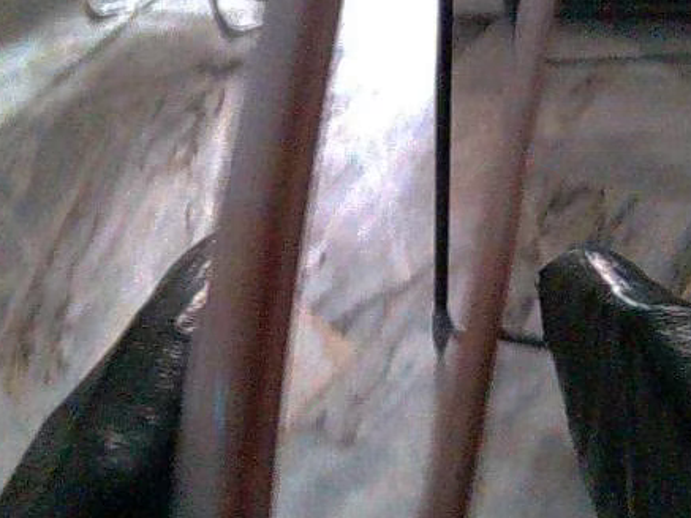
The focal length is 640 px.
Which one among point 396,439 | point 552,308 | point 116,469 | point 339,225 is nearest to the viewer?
point 116,469

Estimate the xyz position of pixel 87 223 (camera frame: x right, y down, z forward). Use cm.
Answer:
(-45.0, -6.2, 112.9)

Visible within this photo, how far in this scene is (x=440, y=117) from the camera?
2.221ft

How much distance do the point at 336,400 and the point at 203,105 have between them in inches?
28.90

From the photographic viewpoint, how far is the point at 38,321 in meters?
1.00

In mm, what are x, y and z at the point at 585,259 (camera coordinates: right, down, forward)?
(34, 0, 90)

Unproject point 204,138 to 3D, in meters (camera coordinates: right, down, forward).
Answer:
(-0.268, -0.230, 1.222)

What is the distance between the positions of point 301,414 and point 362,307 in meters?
0.17

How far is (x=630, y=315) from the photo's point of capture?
0.07m

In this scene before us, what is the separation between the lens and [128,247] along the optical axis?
1.07 metres

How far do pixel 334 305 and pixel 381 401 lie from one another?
165 millimetres

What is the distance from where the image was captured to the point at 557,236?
91.7 cm

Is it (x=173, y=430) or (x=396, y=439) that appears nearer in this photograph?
(x=173, y=430)

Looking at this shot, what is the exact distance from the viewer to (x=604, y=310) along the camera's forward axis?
0.08m

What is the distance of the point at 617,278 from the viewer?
0.08 meters

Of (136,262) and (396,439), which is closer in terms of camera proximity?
(396,439)

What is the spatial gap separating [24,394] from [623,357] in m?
1.00

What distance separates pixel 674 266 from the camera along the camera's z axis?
852 mm

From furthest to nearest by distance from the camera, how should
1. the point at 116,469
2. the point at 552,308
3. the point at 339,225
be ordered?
the point at 339,225 > the point at 552,308 > the point at 116,469

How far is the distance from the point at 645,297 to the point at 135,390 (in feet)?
0.19

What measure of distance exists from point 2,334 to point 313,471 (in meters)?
0.56

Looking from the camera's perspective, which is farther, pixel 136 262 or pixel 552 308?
pixel 136 262

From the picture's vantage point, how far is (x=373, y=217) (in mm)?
1010
